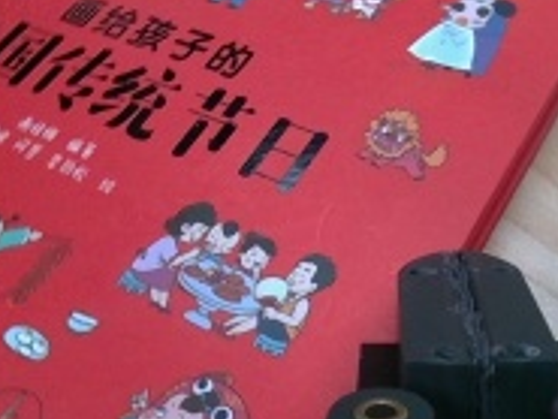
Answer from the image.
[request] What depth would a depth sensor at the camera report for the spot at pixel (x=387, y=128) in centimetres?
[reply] 11.4cm
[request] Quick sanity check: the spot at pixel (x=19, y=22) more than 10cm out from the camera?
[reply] yes
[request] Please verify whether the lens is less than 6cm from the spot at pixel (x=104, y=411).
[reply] no
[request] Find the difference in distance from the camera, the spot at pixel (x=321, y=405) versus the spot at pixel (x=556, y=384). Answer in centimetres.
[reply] 2.0cm
